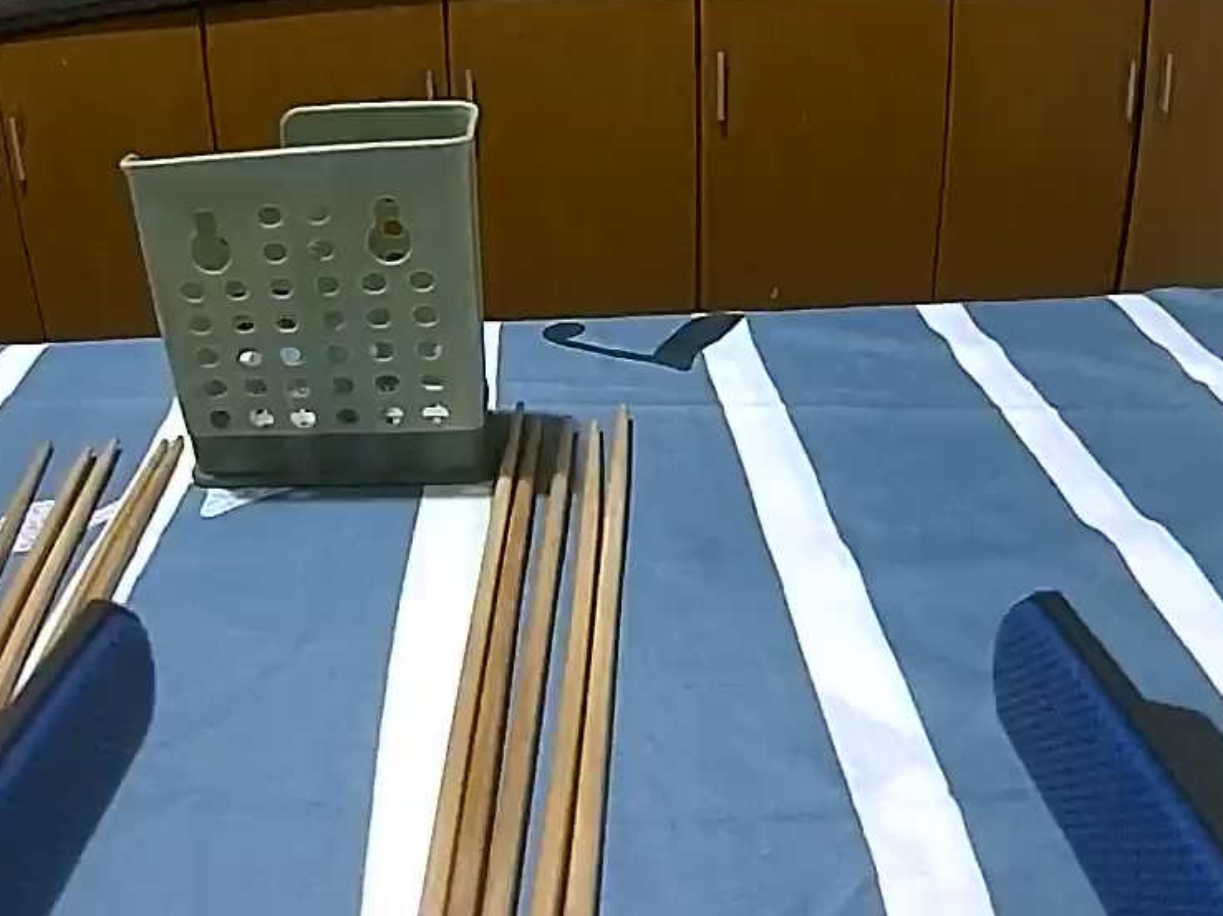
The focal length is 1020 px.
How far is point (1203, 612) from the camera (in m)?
0.302
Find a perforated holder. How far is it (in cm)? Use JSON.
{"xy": [314, 269], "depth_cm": 36.9}
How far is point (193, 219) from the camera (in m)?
0.358
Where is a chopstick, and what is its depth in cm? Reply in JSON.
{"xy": [589, 492], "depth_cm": 39.3}
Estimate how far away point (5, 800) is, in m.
0.072
